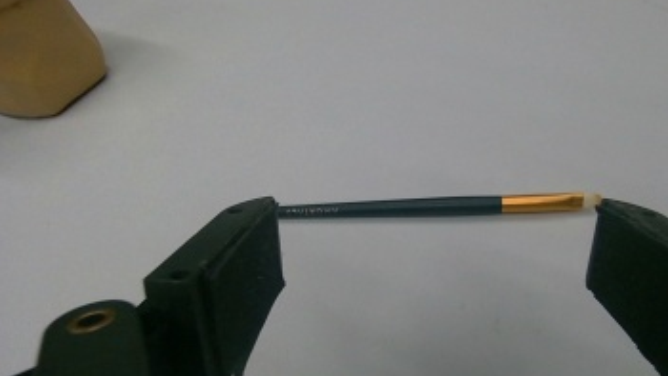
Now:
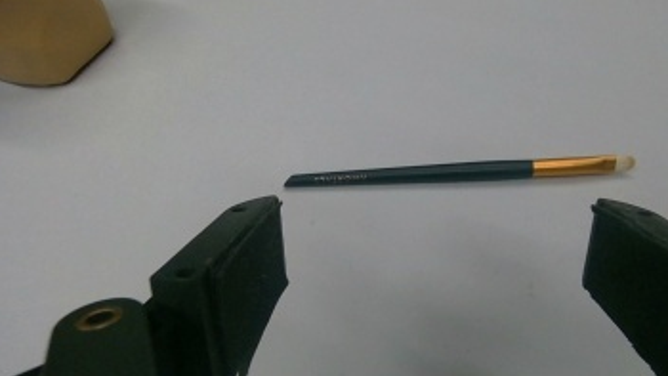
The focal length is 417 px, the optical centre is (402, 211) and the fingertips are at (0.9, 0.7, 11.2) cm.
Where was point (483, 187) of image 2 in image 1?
[454, 222]
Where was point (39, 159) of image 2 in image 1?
[19, 187]
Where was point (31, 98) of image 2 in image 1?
[18, 128]
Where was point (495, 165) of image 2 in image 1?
[466, 200]
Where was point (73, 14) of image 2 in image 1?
[66, 50]
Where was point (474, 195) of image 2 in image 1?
[444, 230]
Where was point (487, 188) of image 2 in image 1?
[458, 223]
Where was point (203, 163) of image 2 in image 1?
[182, 193]
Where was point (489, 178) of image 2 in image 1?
[459, 213]
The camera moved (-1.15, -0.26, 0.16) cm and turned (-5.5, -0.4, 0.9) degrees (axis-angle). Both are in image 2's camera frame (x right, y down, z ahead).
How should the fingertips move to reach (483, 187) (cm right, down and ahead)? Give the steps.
In image 1: (454, 222)
Lens distortion: small
Without the rotation = (454, 222) rotated by (5.5, 0.4, -0.9) degrees = (457, 181)
Parallax in x = 457 - 483 = -26 px
Pixels from centre = 457 - 402 = 55 px
Depth = (focal length * move right - pixels from centre * move ahead) / parallax = (417 * (-1.15) - 55 * 0.16) / (-26) = (-479.55 - 8.8) / (-26) = -488.35 / (-26) = 18.8 cm
Right of the camera = (x - centre x) * depth / focal length = (483 - 402) * 18.8 / 417 = 3.7 cm
Down from the camera = (y - centre y) * depth / focal length = (187 - 211) * 18.8 / 417 = -1.1 cm
From the fingertips = (right, down, depth) - fingertips = (3.7, -1.1, 18.8) - (0.9, 0.7, 11.2) = (2.8, -1.8, 7.6) cm
Between the fingers? no
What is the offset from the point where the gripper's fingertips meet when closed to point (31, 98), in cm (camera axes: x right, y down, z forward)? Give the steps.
In image 1: (18, 128)
Lens distortion: small
Without the rotation = (18, 128) rotated by (5.5, 0.4, -0.9) degrees = (13, 92)
Parallax in x = 13 - 31 = -18 px
Pixels from centre = 13 - 402 = -389 px
Depth = (focal length * move right - pixels from centre * move ahead) / parallax = (417 * (-1.15) - (-389) * 0.16) / (-18) = (-479.55 - (-62.24)) / (-18) = -417.31 / (-18) = 23.2 cm
Right of the camera ≈ -20.9 cm
Down from the camera ≈ -6.4 cm
From the fingertips = (right, down, depth) - fingertips = (-20.9, -6.4, 23.2) - (0.9, 0.7, 11.2) = (-21.8, -7.1, 12.0) cm
Between the fingers? no
